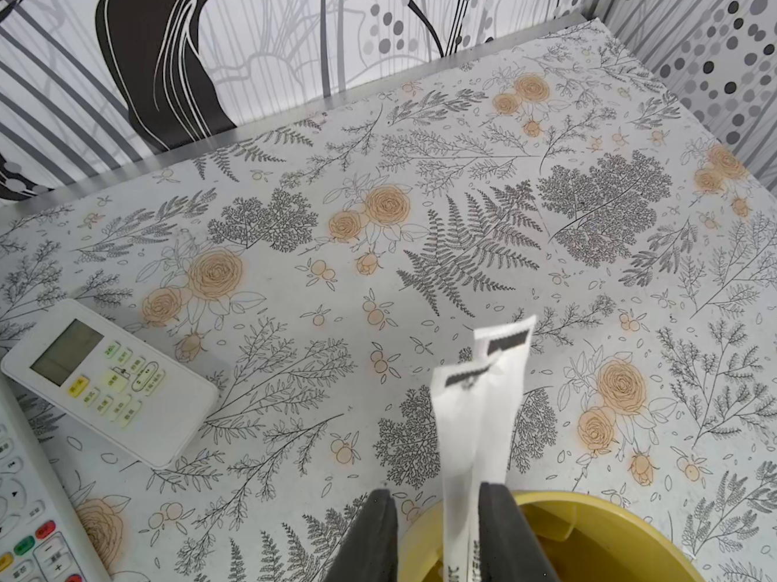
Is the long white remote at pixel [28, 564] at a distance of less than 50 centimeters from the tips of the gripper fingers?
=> yes
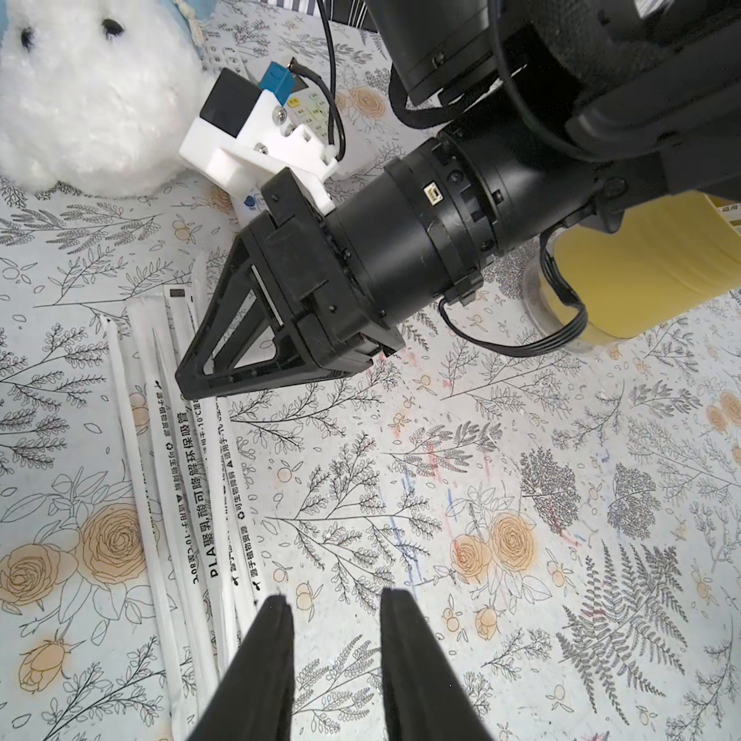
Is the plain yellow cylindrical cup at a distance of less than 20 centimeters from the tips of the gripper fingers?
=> no
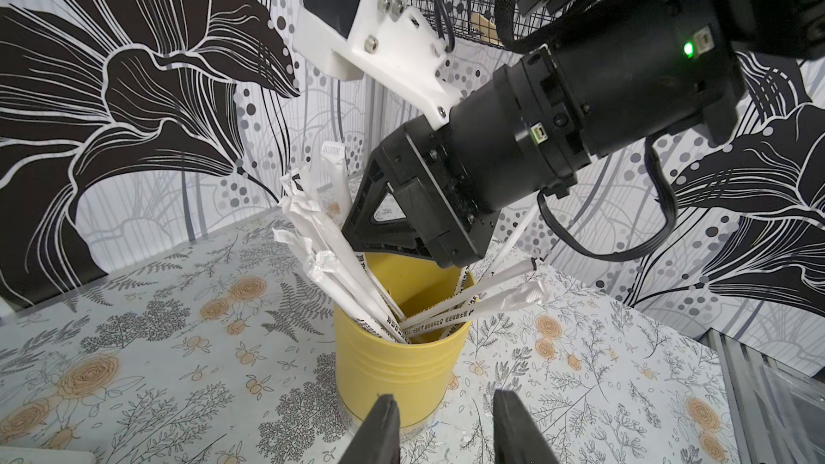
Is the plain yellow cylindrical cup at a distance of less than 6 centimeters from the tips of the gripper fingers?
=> no
